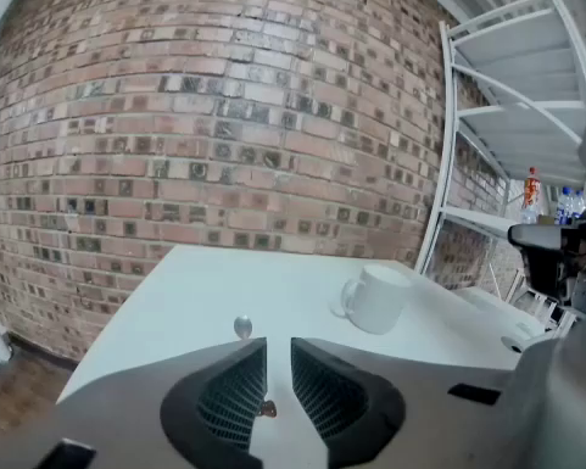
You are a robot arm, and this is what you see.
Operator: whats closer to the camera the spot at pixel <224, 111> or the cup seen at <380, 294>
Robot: the cup seen at <380, 294>
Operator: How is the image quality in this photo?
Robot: The photo is bright but a bit soft, with wide-angle distortion that bends straight lines.
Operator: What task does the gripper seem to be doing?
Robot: It seems to be getting ready to pick up or move something on the table, perhaps the spoon or the mug.
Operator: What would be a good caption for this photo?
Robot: A gripper reaches over a white table with a mug and a spoon, in front of a brick wall.
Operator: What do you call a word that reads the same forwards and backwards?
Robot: A palindrome
